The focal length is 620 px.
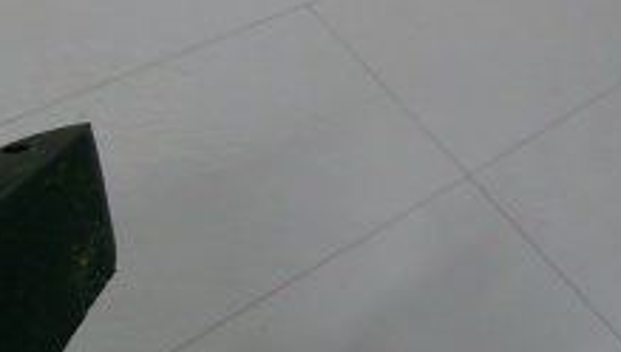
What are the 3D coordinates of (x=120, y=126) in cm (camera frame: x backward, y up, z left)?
(-19.9, 1.5, 5.8)

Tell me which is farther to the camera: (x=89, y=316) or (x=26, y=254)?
(x=89, y=316)

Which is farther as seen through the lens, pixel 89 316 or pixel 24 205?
pixel 89 316

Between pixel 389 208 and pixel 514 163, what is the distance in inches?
1.77

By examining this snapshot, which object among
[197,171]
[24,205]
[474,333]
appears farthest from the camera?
[197,171]

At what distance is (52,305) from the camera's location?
7.9cm

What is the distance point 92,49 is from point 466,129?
5.07 inches

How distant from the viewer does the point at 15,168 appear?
7.7 centimetres

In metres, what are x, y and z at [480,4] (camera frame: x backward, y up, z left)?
(-0.236, 0.067, -0.067)

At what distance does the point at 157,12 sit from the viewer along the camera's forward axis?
22.9cm

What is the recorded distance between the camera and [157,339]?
159 millimetres

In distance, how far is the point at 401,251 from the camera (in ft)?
0.57

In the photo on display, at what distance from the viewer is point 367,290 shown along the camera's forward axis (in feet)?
0.55

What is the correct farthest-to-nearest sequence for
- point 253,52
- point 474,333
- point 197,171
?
point 253,52 > point 197,171 > point 474,333

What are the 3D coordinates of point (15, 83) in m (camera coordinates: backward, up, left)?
(-0.208, 0.029, 0.093)

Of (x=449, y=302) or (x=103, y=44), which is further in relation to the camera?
(x=103, y=44)

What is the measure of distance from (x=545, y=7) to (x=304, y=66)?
0.330 feet

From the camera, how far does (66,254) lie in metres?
0.08

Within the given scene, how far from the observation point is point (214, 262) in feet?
0.56

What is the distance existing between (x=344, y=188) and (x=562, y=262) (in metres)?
0.07

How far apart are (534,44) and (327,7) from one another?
7.9cm

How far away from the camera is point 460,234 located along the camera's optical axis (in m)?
0.18
